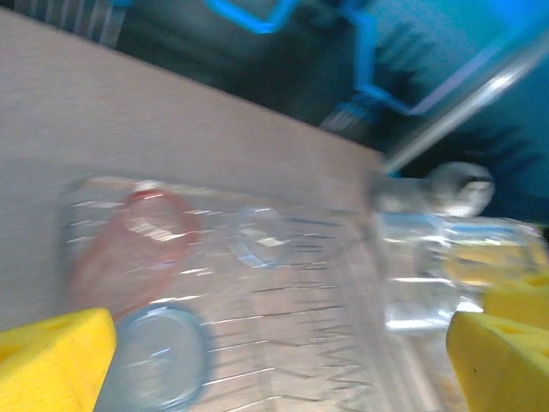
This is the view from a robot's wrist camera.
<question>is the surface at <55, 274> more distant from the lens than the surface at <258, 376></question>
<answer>no</answer>
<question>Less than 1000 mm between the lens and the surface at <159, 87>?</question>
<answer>yes</answer>
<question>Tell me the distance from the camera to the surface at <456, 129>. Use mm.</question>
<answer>~873 mm</answer>
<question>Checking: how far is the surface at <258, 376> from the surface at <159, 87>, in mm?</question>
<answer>~484 mm</answer>
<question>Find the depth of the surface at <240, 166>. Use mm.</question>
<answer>~588 mm</answer>
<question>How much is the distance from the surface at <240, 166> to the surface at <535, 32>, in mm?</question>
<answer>~716 mm</answer>
